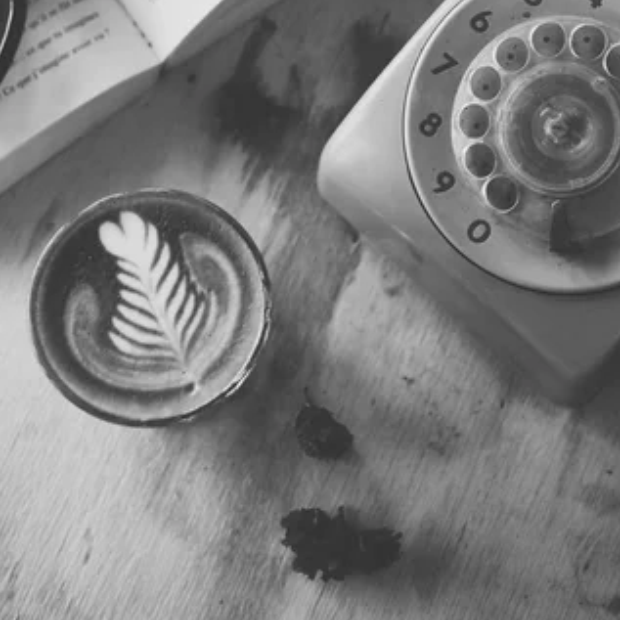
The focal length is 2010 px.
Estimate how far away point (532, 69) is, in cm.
66.7
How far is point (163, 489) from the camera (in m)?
0.708
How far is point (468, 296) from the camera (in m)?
0.670
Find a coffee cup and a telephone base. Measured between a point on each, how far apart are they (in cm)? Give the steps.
Coffee cup: at (149, 308), depth: about 68.9 cm
Telephone base: at (468, 290), depth: about 66.7 cm
Offset in the image plane: about 10.7 cm
Depth offset = 68.9 - 66.7 = 2.2 cm
Straight-line distance = sqrt(offset in the image plane^2 + depth offset^2) = sqrt(10.7^2 + 2.2^2) = 10.9 cm
